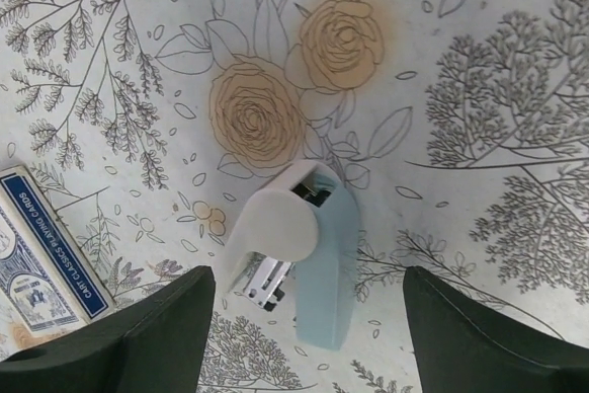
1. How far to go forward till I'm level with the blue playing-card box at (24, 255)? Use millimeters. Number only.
46
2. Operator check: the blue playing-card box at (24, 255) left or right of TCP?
left
